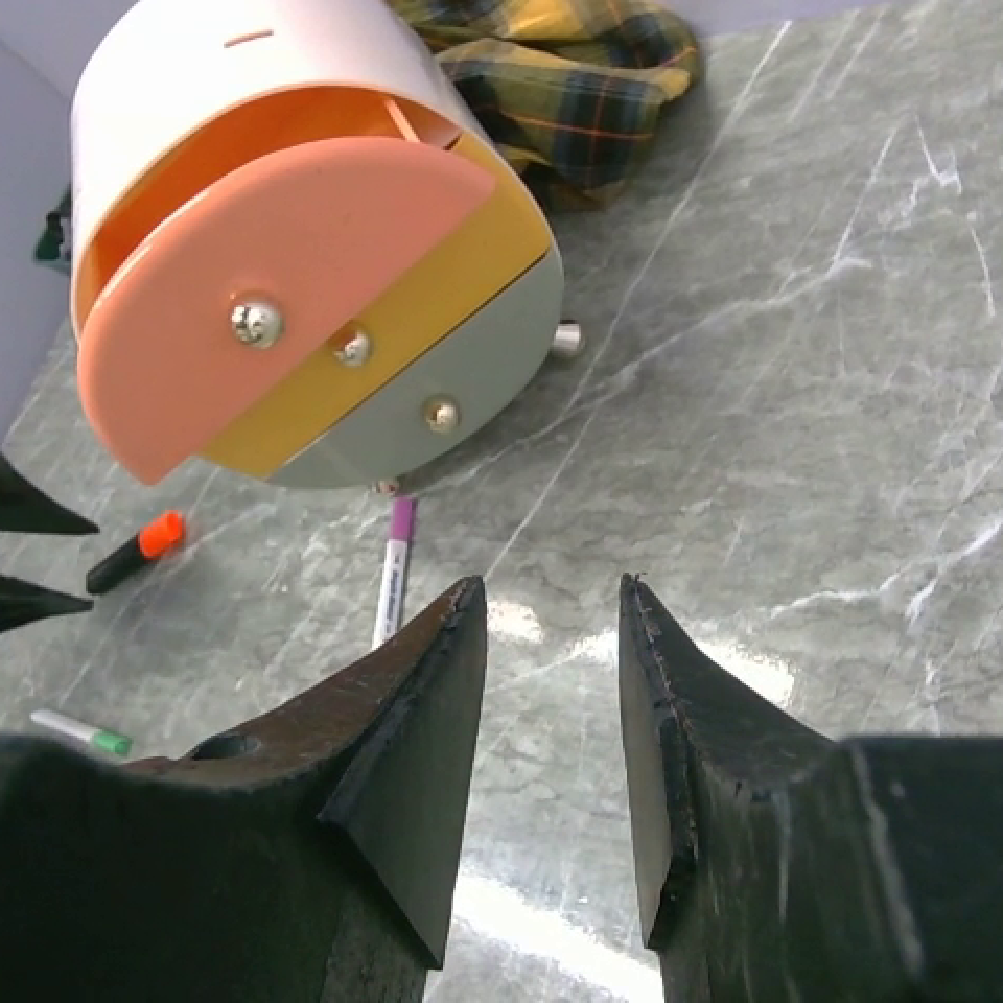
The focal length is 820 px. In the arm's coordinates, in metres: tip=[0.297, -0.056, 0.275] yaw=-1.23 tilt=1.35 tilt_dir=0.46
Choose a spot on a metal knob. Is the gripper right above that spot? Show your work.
Metal knob: pixel (258, 322)
Spot straight below the gripper: (850, 768)
Gap right in the picture: about -0.168 m
Gap up in the picture: about 0.157 m
Picture right, in the arm's axes = (cos(yaw), sin(yaw)) = (cos(-1.23), sin(-1.23)) = (0.334, -0.942)
Picture up, in the arm's axes = (-sin(yaw), cos(yaw)) = (0.942, 0.334)
Move = gap right * picture right + gap up * picture up = -0.168 * (0.334, -0.942) + 0.157 * (0.942, 0.334) = (0.092, 0.211) m
Target = tip + move = (0.297, -0.056) + (0.092, 0.211) = (0.389, 0.155) m
Distance to move = sqrt(0.092^2 + 0.211^2) = 0.230 m
Lined up (within 0.02 m)? 0.230 >= 0.02, so no
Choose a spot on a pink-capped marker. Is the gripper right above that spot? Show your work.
Pink-capped marker: pixel (402, 510)
Spot straight below the gripper: (850, 768)
Gap right in the picture: about -0.263 m
Gap up in the picture: about 0.176 m
Picture right, in the arm's axes = (cos(yaw), sin(yaw)) = (cos(-1.23), sin(-1.23)) = (0.334, -0.942)
Picture up, in the arm's axes = (-sin(yaw), cos(yaw)) = (0.942, 0.334)
Move = gap right * picture right + gap up * picture up = -0.263 * (0.334, -0.942) + 0.176 * (0.942, 0.334) = (0.078, 0.307) m
Target = tip + move = (0.297, -0.056) + (0.078, 0.307) = (0.375, 0.251) m
Distance to move = sqrt(0.078^2 + 0.307^2) = 0.317 m
Lined up (within 0.02 m)? 0.317 >= 0.02, so no
